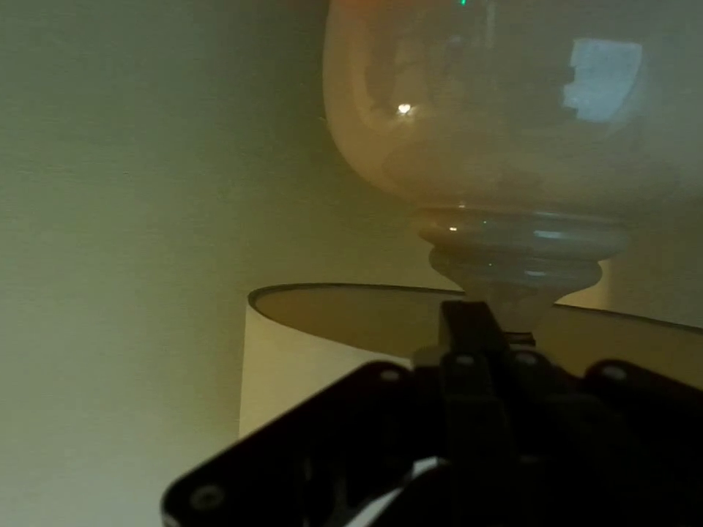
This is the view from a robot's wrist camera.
Question: Find the distance between the spot at pixel (311, 387) and the camera.
Answer: I'd estimate 0.185 meters.

Question: For this image, determine the depth of the spot at pixel (660, 309).
Answer: About 0.379 meters from the camera.

Question: Give me the depth of the spot at pixel (621, 239).
Answer: About 0.246 meters.

Question: I wonder if the spot at pixel (10, 267) is further away from the camera than the spot at pixel (472, 259). Return a boolean.
Answer: True

